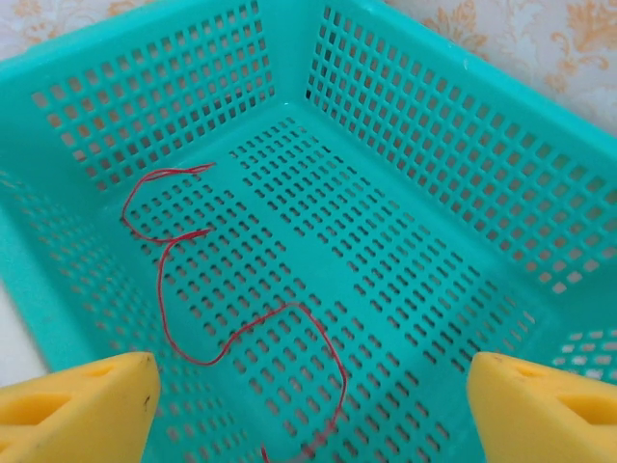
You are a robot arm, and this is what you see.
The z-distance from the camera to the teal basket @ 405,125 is 0.277 meters.
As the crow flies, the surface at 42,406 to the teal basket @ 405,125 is 0.261 meters.
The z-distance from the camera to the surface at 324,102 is 0.323 meters.
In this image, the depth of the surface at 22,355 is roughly 0.125 meters.
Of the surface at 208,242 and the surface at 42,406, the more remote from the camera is the surface at 208,242.
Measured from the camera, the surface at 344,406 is 0.219 meters away.
